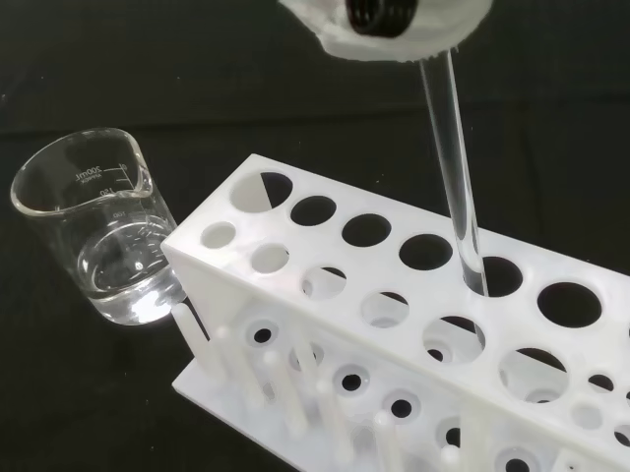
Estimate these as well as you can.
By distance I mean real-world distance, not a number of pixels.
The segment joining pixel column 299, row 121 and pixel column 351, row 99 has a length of 4.6 centimeters.
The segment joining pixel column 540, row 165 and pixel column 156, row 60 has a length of 37.0 centimeters.
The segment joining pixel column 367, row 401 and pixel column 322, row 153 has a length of 20.3 centimeters.
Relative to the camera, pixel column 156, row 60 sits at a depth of 57.6 centimeters.
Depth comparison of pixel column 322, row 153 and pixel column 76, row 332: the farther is pixel column 322, row 153.
